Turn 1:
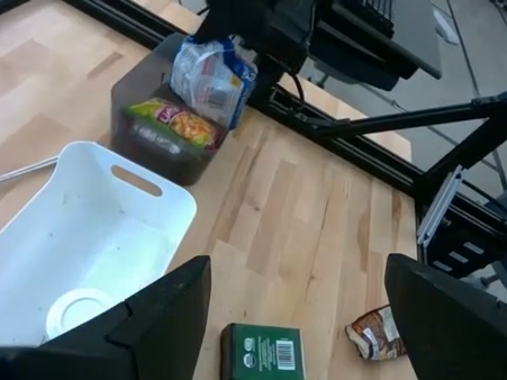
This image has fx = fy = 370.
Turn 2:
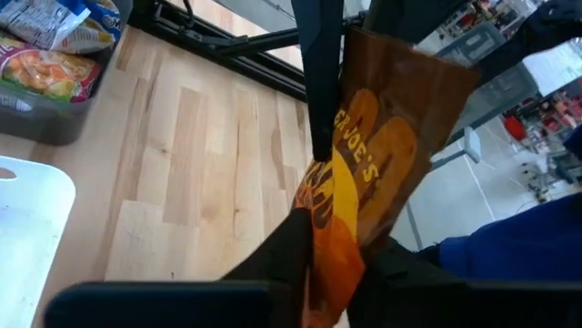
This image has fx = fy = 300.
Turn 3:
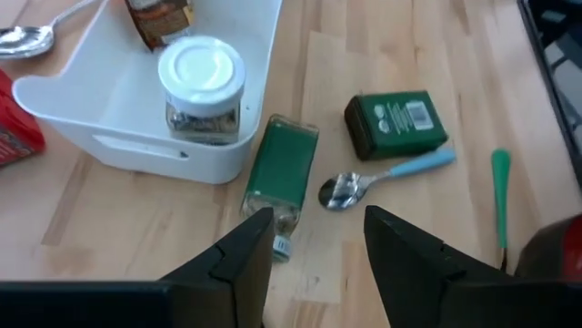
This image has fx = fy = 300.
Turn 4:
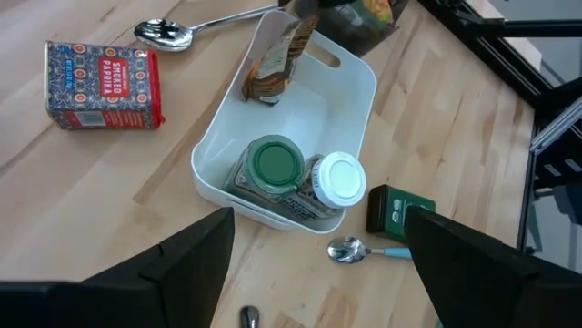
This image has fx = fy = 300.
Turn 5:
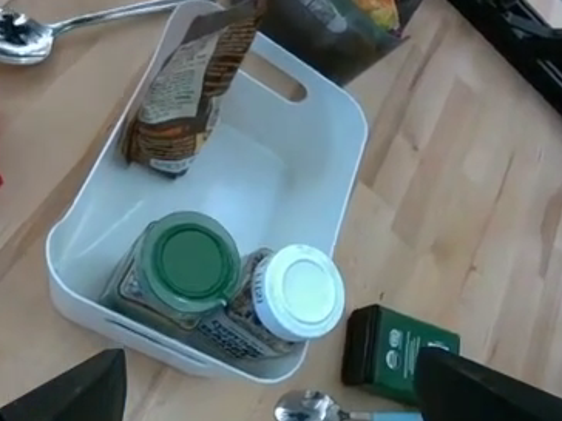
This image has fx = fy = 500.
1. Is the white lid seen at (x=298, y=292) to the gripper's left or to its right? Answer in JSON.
{"answer": "right"}
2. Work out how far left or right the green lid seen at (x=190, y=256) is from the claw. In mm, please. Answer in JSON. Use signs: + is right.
{"right_mm": -26}
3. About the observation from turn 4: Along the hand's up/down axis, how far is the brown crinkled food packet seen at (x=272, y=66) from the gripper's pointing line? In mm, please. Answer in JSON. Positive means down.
{"down_mm": -48}
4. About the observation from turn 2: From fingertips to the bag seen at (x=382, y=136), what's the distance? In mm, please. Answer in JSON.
{"answer_mm": 49}
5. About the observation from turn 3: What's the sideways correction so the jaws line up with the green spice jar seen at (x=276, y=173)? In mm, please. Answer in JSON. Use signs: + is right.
{"right_mm": -23}
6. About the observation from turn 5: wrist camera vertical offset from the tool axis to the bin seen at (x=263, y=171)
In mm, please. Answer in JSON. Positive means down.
{"down_mm": -4}
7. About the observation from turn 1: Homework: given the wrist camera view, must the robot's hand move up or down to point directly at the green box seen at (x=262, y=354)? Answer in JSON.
{"answer": "down"}
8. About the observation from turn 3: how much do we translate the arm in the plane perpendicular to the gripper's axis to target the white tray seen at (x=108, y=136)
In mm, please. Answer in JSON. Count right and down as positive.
{"right_mm": -117, "down_mm": -14}
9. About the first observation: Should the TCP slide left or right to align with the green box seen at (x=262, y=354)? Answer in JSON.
{"answer": "left"}
